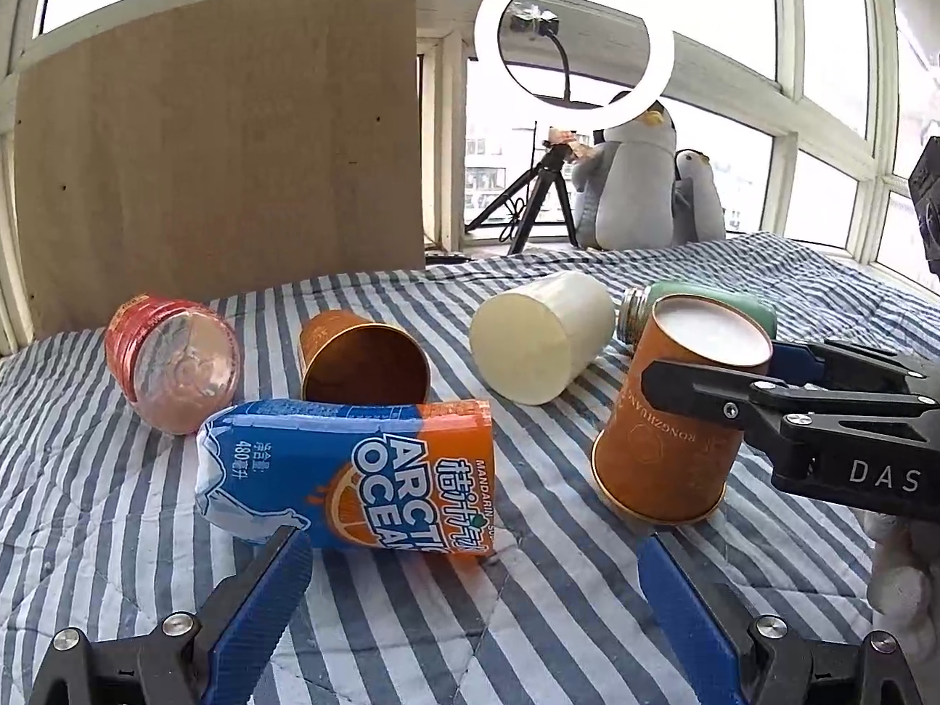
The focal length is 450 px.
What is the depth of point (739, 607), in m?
0.07
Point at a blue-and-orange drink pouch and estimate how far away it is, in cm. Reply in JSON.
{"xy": [358, 478], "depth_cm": 15.9}
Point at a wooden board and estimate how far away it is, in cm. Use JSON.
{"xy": [221, 147], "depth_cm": 39.6}
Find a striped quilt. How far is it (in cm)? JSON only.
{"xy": [500, 703], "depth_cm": 13.3}
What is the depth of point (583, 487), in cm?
22.7
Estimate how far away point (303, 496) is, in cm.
15.8
